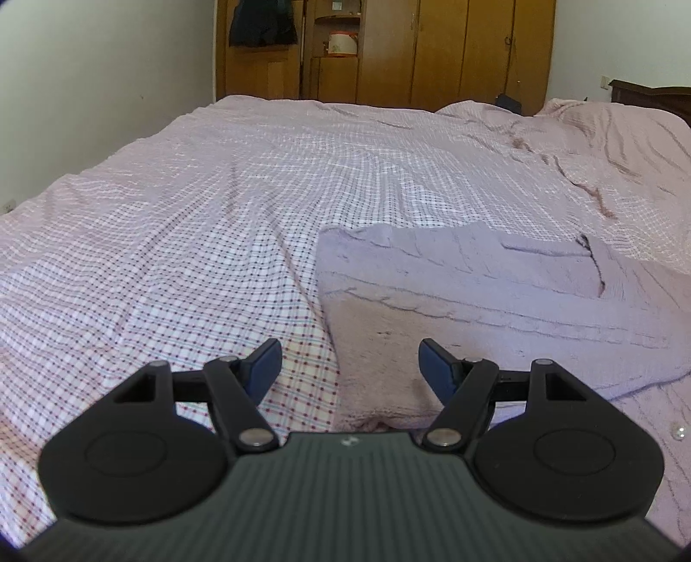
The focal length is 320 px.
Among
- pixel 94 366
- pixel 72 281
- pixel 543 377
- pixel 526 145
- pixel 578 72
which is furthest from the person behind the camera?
pixel 578 72

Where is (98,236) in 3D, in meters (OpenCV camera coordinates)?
(-0.263, -0.034, 0.262)

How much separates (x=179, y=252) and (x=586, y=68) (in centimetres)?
305.0

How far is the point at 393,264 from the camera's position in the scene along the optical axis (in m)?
0.258

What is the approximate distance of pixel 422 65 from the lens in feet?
7.619

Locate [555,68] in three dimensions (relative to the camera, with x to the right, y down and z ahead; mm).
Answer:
(1959, -1904, 2145)

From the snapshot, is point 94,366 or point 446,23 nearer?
point 94,366

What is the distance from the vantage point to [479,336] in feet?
0.667

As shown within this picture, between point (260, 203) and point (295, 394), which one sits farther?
point (260, 203)

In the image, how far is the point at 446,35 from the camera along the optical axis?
7.076ft

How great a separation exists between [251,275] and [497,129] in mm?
1171

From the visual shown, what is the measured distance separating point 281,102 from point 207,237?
103.9 centimetres

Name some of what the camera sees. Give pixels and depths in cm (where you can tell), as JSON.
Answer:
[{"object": "white wall", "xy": [99, 74]}, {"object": "small button", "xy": [673, 430]}, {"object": "wooden wardrobe", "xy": [432, 47], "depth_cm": 222.4}, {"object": "dark headboard", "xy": [648, 97]}, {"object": "checked bedspread", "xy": [195, 242], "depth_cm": 27.6}, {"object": "lilac knitted sweater", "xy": [475, 294], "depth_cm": 24.0}]

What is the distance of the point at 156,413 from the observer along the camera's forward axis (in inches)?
2.37

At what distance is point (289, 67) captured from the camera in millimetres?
2816

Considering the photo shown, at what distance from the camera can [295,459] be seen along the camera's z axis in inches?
2.20

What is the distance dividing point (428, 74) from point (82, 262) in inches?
112.96

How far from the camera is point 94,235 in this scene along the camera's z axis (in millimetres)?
262
